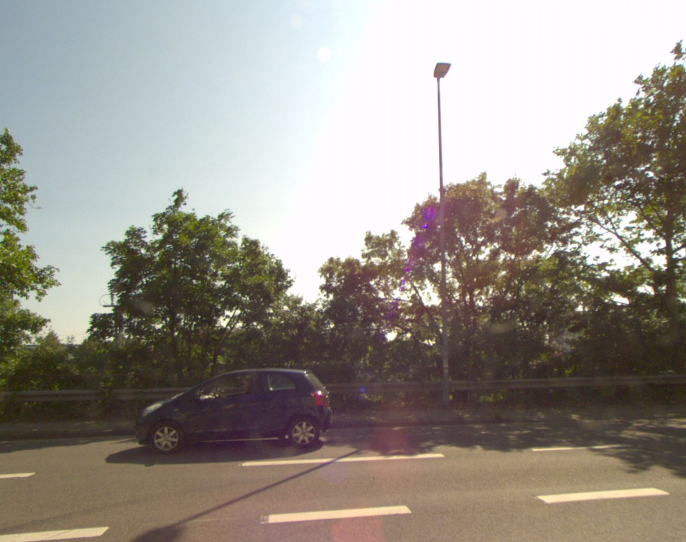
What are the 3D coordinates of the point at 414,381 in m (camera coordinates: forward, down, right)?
(14.10, 3.43, 2.28)

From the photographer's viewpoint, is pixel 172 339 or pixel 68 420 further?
pixel 172 339

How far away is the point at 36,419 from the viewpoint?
1333cm

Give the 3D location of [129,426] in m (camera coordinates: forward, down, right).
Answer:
(12.30, 4.12, -5.61)

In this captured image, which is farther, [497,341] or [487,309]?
[487,309]

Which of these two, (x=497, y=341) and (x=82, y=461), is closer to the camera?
(x=82, y=461)

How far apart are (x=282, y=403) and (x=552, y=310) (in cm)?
1195

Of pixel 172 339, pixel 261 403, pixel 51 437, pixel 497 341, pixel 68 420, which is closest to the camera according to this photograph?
pixel 261 403

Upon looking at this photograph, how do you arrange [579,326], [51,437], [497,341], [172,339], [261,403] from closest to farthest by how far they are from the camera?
1. [261,403]
2. [51,437]
3. [497,341]
4. [172,339]
5. [579,326]

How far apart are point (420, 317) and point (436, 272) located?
237cm

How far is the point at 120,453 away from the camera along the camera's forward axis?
367 inches

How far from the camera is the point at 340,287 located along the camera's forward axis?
1745cm

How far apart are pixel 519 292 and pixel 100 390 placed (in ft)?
45.2

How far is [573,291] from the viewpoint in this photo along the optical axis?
1896cm

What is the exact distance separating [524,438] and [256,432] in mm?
5766

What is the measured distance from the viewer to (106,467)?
7.97 meters

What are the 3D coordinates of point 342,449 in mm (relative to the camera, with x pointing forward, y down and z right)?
(8802, 3512, 3)

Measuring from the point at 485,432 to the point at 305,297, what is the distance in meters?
7.41

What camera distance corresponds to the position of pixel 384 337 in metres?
16.7

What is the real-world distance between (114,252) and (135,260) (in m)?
1.08

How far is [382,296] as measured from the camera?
53.3 feet

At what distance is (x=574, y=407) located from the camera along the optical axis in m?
13.0

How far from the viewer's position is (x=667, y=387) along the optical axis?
46.2 feet
